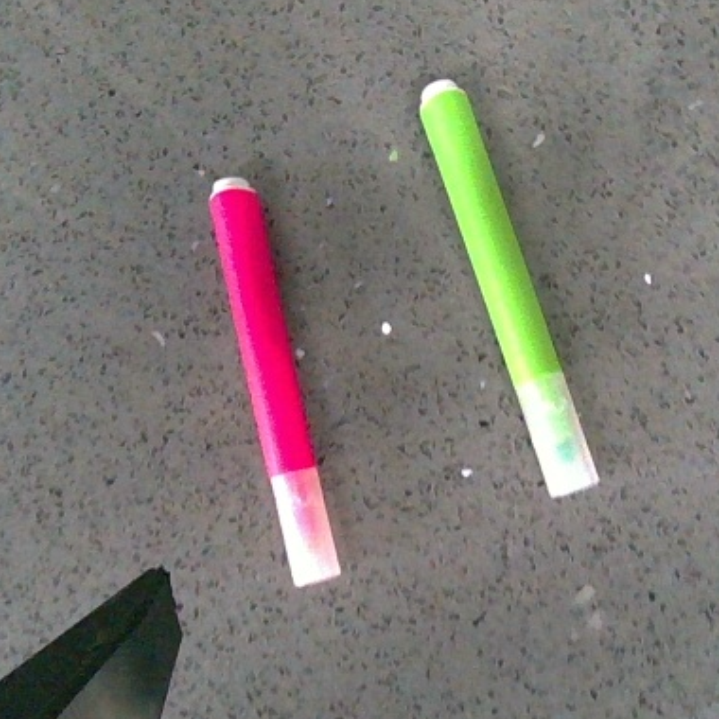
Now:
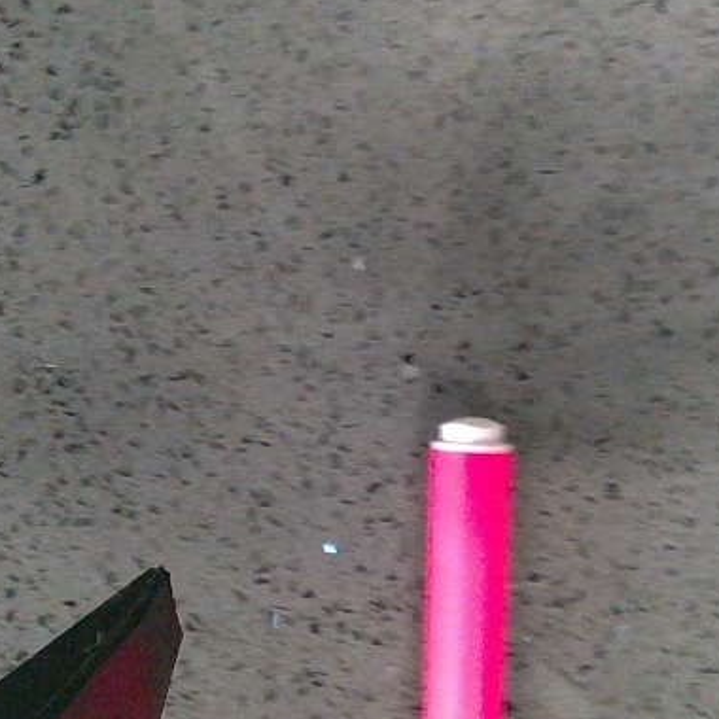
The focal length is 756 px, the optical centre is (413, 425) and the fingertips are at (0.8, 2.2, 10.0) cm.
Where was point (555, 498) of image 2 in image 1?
[298, 219]
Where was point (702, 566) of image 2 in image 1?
[397, 232]
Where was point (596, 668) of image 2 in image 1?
[349, 314]
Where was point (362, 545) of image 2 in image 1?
[196, 279]
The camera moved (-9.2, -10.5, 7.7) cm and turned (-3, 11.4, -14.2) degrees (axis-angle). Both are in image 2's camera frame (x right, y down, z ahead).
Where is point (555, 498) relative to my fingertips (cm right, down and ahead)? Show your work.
Same point in image 1: (298, 219)
Lens distortion: small
Corrected for the turn = (298, 219) rotated by (3, -11.4, 14.2) degrees = (199, 123)
Parallax in y = 123 - 498 = -375 px
Pixels from centre = 123 - 425 = -302 px
Depth = (focal length * move down - pixels from centre * move ahead) / parallax = (756 * (-10.5) - (-302) * 7.7) / (-375) = (-7938 - (-2325.4)) / (-375) = -5612.6 / (-375) = 15.0 cm
Right of the camera = (x - centre x) * depth / focal length = (555 - 413) * 15.0 / 756 = 2.8 cm
Down from the camera = (y - centre y) * depth / focal length = (498 - 425) * 15.0 / 756 = 1.4 cm
From the fingertips = (right, down, depth) - fingertips = (2.8, 1.4, 15.0) - (0.8, 2.2, 10.0) = (2.0, -0.8, 5.0) cm
Would closing now pinch that exact spot? no
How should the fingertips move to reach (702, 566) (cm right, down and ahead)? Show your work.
Same point in image 1: (397, 232)
Lens distortion: small
Corrected for the turn = (397, 232) rotated by (3, -11.4, 14.2) degrees = (299, 169)
Parallax in x = 299 - 702 = -403 px
Pixels from centre = 299 - 413 = -114 px
Depth = (focal length * move right - pixels from centre * move ahead) / parallax = (756 * (-9.2) - (-114) * 7.7) / (-403) = (-6955.2 - (-877.8)) / (-403) = -6077.4 / (-403) = 15.1 cm
Right of the camera = (x - centre x) * depth / focal length = (702 - 413) * 15.1 / 756 = 5.8 cm
Down from the camera = (y - centre y) * depth / focal length = (566 - 425) * 15.1 / 756 = 2.8 cm
From the fingertips = (right, down, depth) - fingertips = (5.8, 2.8, 15.1) - (0.8, 2.2, 10.0) = (5.0, 0.6, 5.1) cm
Would closing now pinch that exact spot? no
